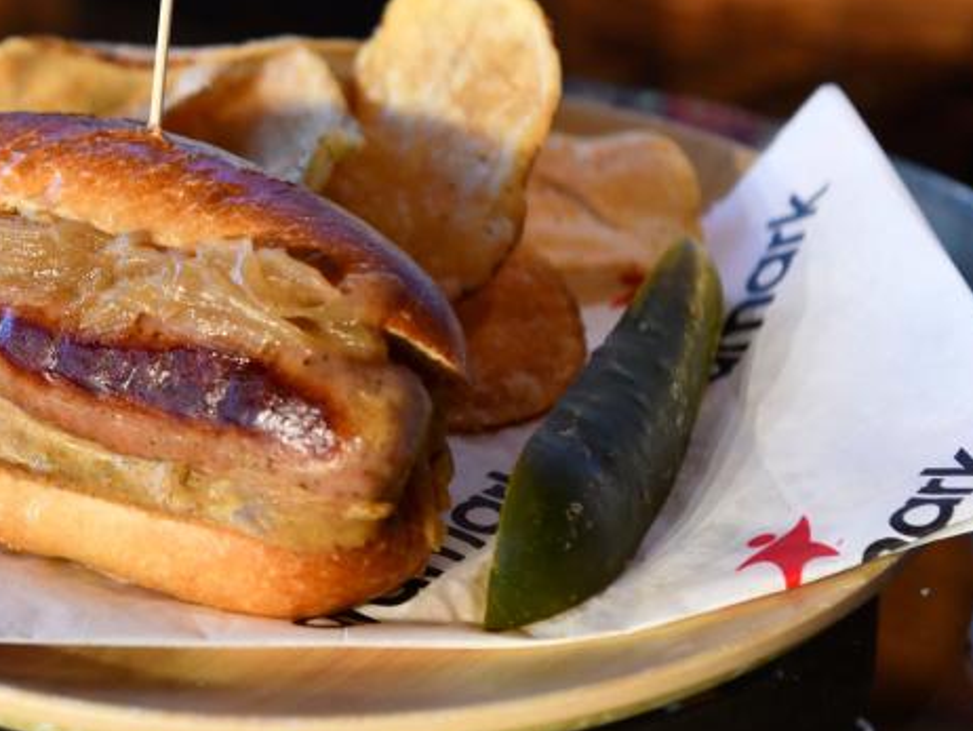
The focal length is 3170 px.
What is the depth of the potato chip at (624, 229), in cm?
69.5
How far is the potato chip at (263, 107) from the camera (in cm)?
68.1
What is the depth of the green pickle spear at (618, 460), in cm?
58.5
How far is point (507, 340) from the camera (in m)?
0.64
